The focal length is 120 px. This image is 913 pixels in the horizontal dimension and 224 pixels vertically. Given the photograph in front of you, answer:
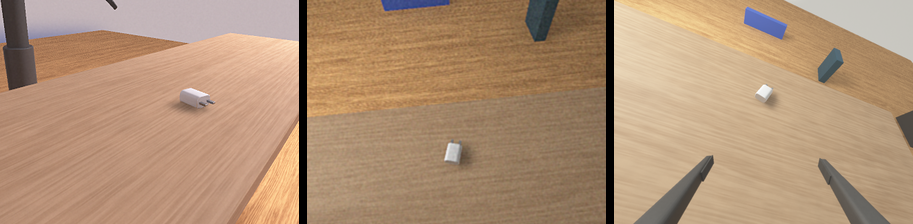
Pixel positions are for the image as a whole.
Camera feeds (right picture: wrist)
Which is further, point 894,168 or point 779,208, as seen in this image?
point 894,168

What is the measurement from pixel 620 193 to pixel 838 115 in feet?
1.843

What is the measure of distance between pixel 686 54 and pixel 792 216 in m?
0.512

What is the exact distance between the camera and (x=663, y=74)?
0.327 metres

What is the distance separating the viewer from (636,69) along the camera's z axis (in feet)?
1.031

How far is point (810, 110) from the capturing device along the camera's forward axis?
0.404 m

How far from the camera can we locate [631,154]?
0.226m

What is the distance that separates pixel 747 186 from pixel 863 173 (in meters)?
0.325

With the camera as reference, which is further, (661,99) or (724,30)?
(724,30)

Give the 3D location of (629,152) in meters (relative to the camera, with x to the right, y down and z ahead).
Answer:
(-0.242, 0.073, 0.227)

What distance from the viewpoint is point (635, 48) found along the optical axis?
1.134 ft

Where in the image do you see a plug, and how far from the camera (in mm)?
(764, 93), 354 mm

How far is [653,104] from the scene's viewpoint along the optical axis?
0.280 m

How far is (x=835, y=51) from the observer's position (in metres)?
1.631

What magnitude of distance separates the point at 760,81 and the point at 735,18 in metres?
2.362

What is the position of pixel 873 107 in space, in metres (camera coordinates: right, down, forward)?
(0.486, -0.021, 0.516)

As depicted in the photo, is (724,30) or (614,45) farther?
(724,30)

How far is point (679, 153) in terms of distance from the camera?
9.66 inches
